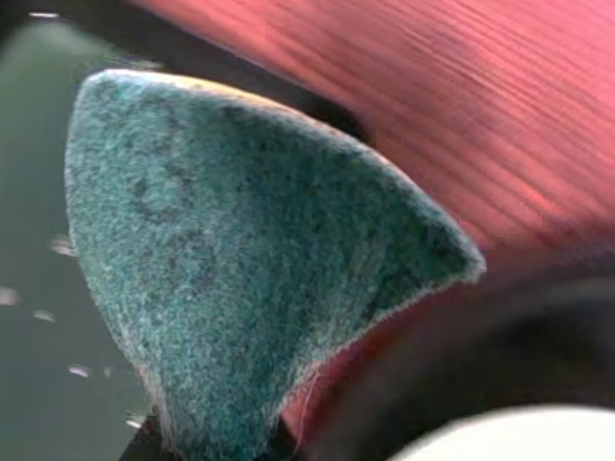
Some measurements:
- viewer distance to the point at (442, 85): 28 centimeters
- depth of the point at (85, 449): 22 centimeters
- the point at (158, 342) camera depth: 7 centimeters
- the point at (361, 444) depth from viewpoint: 23 centimeters
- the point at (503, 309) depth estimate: 26 centimeters
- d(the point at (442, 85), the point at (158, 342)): 24 centimeters
